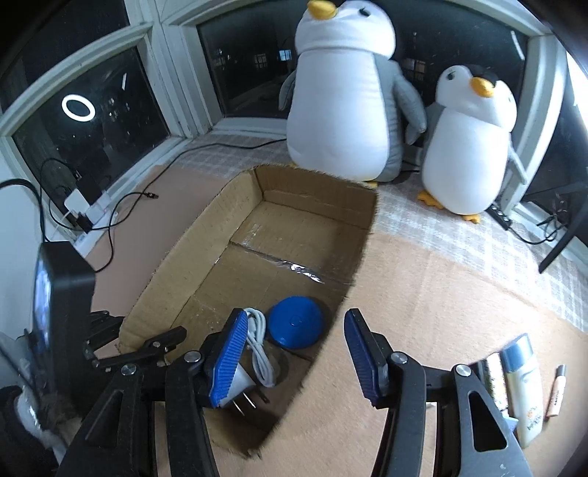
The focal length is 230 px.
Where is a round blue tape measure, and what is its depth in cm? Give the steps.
Position in the image: (296, 327)
Edges: (297, 295), (297, 350)
Span in the image = 350 - 295 = 55 px
Actual span ≈ 5.1 cm
Distance = focal length × actual span / span in the image = 230 × 5.1 / 55 = 21.3 cm
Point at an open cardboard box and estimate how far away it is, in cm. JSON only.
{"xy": [176, 257], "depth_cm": 21.2}
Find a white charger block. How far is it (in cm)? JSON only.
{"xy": [239, 389], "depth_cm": 15.8}
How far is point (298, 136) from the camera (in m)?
0.287
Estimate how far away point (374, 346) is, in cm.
8.0
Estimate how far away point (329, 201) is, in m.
0.263
